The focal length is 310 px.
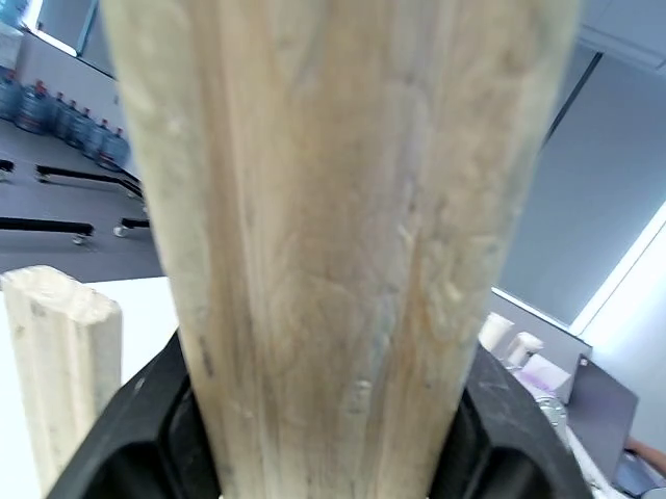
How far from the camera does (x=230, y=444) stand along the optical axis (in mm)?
61

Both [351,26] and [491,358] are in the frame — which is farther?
[491,358]

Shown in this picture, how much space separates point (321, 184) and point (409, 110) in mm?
14

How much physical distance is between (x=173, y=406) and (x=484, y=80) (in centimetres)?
6.7

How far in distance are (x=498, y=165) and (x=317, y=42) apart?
0.027 m

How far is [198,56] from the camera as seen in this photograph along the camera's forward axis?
0.038 metres

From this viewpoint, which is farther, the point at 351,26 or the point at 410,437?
the point at 410,437

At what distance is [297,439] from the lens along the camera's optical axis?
0.060 meters

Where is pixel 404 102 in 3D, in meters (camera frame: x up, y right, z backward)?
(0.021, 0.009, -0.039)

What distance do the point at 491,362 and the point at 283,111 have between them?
61mm

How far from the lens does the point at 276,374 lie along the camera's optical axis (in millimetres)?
55

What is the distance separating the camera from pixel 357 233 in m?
0.045

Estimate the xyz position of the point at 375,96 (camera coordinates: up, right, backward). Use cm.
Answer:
(2.1, 0.5, -3.8)

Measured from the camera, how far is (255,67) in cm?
3.8

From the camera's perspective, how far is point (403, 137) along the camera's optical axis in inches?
1.59

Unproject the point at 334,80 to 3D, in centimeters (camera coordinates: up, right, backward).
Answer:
(2.3, 0.0, -3.8)

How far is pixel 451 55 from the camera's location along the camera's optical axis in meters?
0.037

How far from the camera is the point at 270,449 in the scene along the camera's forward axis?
6.1 centimetres

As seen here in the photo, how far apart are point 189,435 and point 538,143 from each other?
0.071 m
